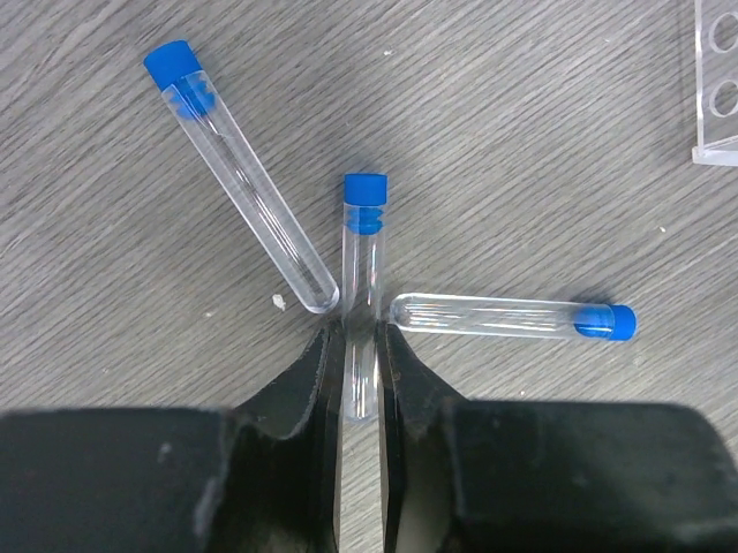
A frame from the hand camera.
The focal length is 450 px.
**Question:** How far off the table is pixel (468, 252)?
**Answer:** About 0.0 inches

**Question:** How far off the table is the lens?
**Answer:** About 5.5 inches

